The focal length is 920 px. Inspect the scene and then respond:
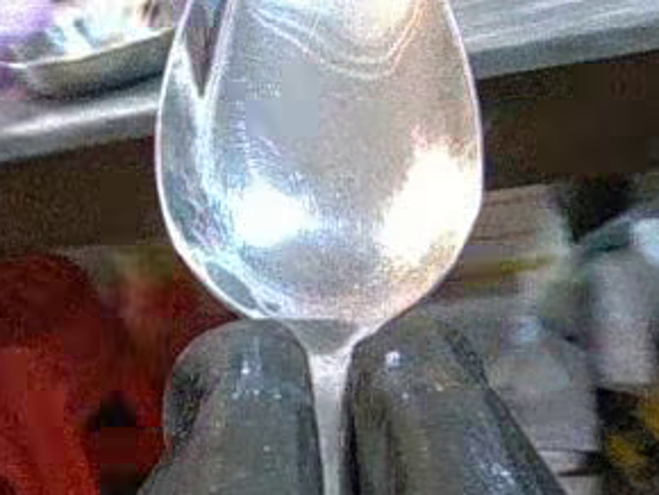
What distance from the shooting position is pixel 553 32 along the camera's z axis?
498mm

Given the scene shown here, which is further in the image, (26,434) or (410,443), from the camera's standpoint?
(26,434)

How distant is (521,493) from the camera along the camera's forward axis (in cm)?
6.6

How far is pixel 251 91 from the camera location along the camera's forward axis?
124 millimetres

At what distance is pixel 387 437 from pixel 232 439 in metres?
0.013

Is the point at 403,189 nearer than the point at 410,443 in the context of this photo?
No

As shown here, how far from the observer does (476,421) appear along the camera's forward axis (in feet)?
0.244

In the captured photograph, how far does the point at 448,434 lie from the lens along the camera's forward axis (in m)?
0.072

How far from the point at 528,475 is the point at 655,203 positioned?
109.5cm

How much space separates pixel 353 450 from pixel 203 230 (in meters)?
0.044

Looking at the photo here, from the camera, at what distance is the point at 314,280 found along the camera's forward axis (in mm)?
118

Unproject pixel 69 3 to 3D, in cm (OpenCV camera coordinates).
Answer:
(-27.5, -25.6, 97.6)

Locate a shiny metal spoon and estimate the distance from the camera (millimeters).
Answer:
(319,103), 123 millimeters

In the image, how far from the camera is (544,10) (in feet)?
1.772

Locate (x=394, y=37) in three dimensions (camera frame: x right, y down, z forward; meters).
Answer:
(0.008, -0.027, 0.125)

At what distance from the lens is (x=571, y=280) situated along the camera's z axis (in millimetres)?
1069

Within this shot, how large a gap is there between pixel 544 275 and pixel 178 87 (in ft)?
3.367

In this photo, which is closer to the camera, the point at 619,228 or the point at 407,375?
the point at 407,375
